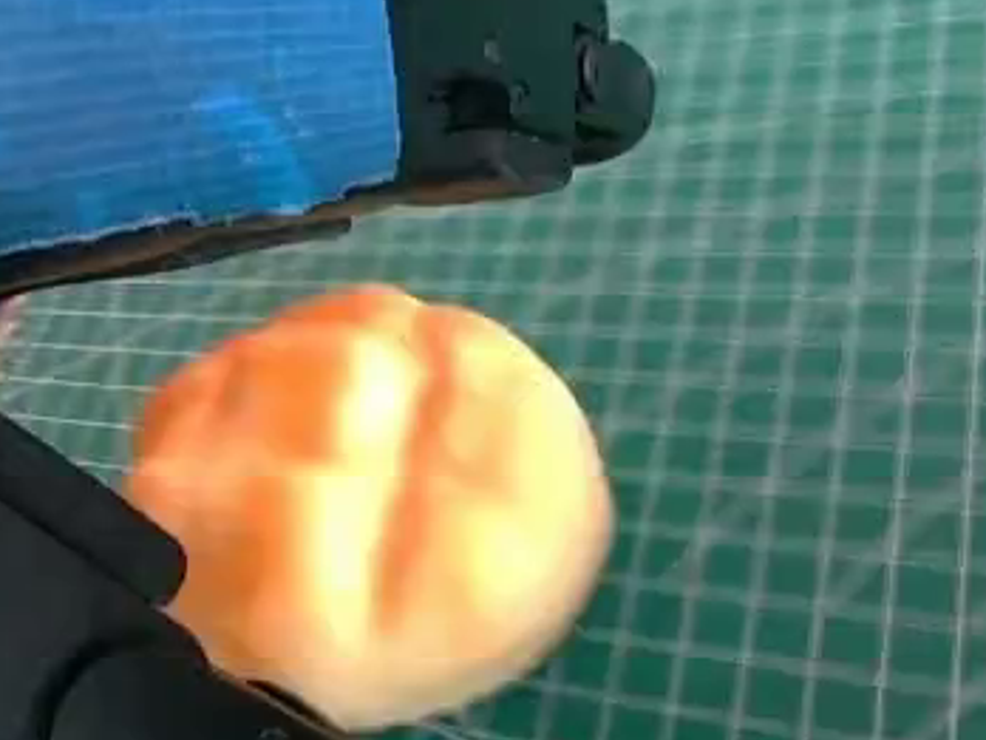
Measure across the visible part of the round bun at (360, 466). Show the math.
Physical size ≈ 6.5 cm
Endpoints: (293, 308), (463, 707)
Size in pixels = √((463 - 293)² + (707 - 308)²) = 434 px
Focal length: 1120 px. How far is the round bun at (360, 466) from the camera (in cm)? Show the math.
Depth = focal length × physical size / size in pixels = 1120 × 6.5 / 434 = 16.8 cm
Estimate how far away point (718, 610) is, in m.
0.172
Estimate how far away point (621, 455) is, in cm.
19.3
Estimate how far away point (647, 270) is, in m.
0.210
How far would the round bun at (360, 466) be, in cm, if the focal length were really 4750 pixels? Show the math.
Depth = focal length × physical size / size in pixels = 4750 × 6.5 / 434 = 71.1 cm
